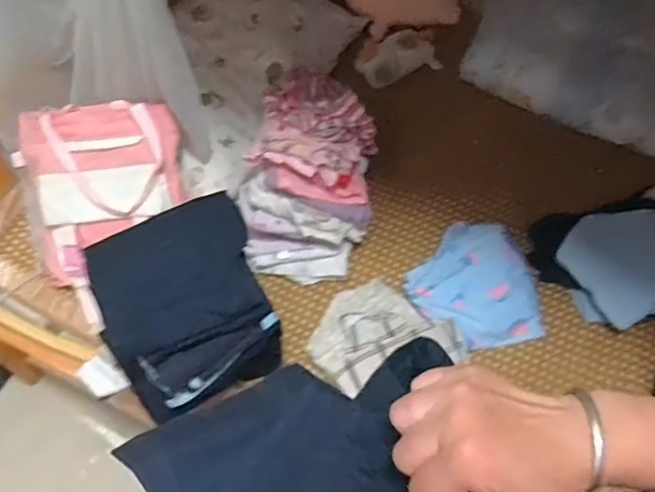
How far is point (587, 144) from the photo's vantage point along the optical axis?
1.334 meters

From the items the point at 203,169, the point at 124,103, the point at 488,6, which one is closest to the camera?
the point at 124,103

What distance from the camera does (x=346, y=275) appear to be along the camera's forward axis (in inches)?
43.60

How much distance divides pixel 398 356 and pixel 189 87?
65.4 centimetres

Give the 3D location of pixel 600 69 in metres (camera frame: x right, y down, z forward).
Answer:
(0.551, -0.356, 1.207)

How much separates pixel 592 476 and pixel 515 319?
74.7 centimetres

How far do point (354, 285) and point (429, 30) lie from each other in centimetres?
69.8

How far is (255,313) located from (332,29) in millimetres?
832

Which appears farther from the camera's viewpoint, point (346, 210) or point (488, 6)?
point (488, 6)

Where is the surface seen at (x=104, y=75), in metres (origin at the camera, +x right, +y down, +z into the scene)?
(-0.334, -0.255, 0.904)

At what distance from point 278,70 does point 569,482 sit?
1.045 meters

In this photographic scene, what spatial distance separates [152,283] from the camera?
79.6cm

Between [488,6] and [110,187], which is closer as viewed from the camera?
[110,187]

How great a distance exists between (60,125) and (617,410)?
92.5 cm

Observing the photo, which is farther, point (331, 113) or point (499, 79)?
point (499, 79)

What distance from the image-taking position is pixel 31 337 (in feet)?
3.524

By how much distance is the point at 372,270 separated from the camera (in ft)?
3.704

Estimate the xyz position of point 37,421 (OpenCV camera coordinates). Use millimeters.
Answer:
(-667, 403, 1378)

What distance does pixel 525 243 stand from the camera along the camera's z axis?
1.211 metres

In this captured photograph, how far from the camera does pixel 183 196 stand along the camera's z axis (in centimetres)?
106.1

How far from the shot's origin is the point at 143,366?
0.798 m

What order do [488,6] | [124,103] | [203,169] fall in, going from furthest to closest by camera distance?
1. [488,6]
2. [203,169]
3. [124,103]

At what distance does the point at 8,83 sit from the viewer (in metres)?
0.997
